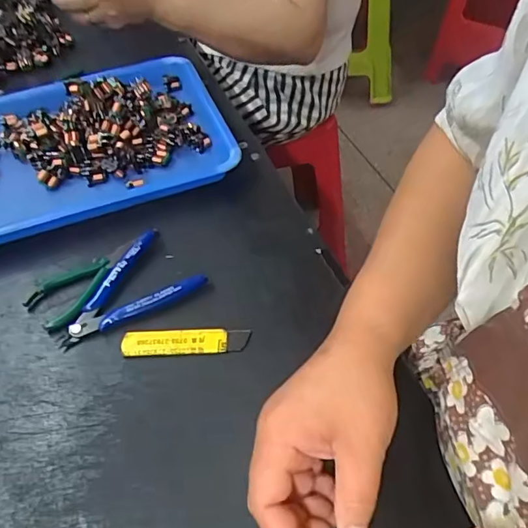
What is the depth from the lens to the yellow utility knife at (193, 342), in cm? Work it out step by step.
Opposite edges: (120, 345), (249, 339)
Real size across the view: about 9.8 cm
Apparent size = sqrt((249 - 120)^2 + (345 - 339)^2) = 129 px
Focal length: about 500 px
Depth = focal length * real size / apparent size = 500 * 9.8 / 129 = 38.0 cm
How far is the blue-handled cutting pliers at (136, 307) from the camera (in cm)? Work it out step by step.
Opposite edges: (156, 239), (60, 345)
Real size across the view: about 11.9 cm
Apparent size = sqrt((156 - 60)^2 + (345 - 239)^2) = 143 px
Depth = focal length * real size / apparent size = 500 * 11.9 / 143 = 41.6 cm
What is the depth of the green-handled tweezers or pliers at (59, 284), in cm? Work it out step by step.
Opposite edges: (44, 327), (108, 267)
Real size across the view: about 7.4 cm
Apparent size = sqrt((108 - 44)^2 + (327 - 267)^2) = 88 px
Depth = focal length * real size / apparent size = 500 * 7.4 / 88 = 42.0 cm
